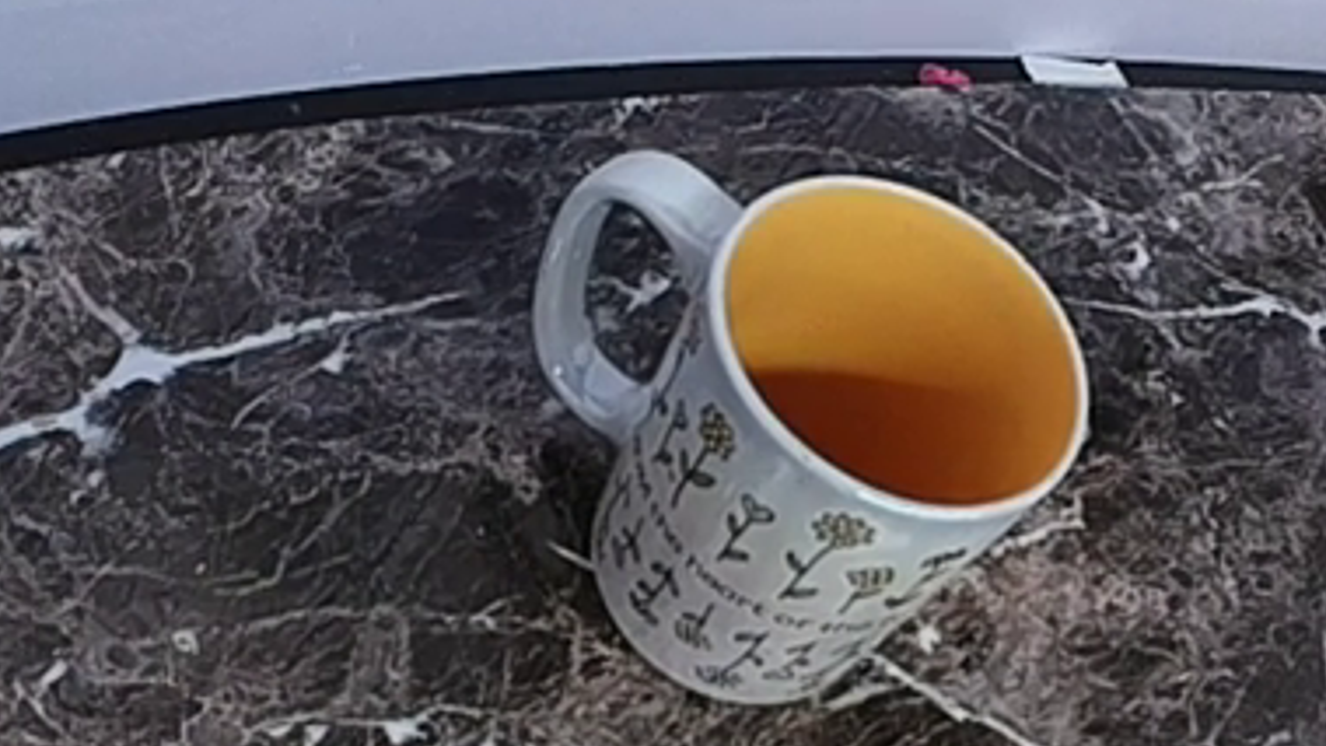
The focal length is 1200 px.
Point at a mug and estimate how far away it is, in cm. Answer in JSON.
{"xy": [865, 401], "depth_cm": 31.6}
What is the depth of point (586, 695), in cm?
31.2
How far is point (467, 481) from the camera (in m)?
0.33
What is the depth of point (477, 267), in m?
0.37
